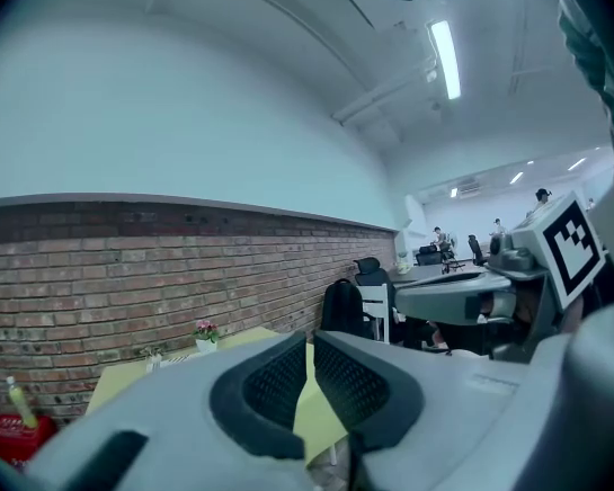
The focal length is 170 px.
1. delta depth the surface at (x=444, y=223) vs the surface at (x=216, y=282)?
Approximately 3.95 m.
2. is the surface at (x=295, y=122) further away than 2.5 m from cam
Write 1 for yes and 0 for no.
0
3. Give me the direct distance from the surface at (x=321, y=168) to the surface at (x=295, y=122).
Approximately 0.45 m.
